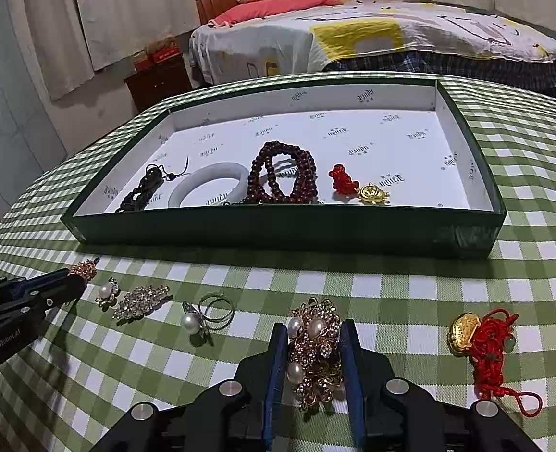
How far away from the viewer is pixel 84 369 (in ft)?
0.47

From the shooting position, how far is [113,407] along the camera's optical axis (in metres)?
0.12

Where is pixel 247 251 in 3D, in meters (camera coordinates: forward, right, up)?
(0.178, -0.019, -0.015)

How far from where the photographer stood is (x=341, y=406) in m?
0.10

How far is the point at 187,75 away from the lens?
1938mm

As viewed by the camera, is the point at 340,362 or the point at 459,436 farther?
the point at 340,362

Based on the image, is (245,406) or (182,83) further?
(182,83)

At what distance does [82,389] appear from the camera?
0.431 feet

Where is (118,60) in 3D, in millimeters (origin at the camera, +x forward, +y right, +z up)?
(1823, -1299, 1334)

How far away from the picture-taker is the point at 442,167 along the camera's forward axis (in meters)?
0.19

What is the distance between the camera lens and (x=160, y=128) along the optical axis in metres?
0.35

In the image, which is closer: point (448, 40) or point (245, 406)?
point (245, 406)

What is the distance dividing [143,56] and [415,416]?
8.225 feet

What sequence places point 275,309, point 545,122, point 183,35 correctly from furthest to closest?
point 183,35 → point 545,122 → point 275,309

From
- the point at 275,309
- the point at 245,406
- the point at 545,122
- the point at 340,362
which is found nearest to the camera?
the point at 245,406

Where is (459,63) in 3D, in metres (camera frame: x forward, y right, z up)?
(0.595, 0.463, 0.460)

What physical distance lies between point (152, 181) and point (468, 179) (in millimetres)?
262

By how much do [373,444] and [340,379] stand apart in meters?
0.05

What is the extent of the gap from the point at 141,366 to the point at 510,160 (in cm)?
30.7

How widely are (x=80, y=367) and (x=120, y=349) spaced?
0.04 metres

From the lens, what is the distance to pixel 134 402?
0.12 m

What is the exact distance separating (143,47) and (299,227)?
98.09 inches

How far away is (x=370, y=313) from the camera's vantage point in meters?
0.13
